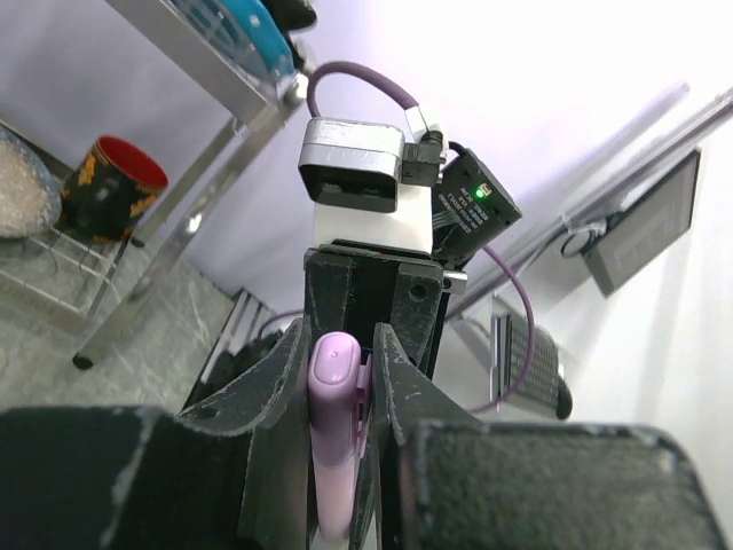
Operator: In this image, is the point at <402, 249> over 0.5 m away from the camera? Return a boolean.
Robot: false
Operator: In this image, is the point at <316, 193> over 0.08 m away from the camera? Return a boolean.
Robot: true
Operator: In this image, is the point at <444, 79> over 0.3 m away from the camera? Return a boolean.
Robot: true
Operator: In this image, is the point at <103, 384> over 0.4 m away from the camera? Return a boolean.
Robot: true
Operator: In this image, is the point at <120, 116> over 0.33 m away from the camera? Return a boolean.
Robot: true
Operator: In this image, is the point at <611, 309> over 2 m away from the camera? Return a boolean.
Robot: false
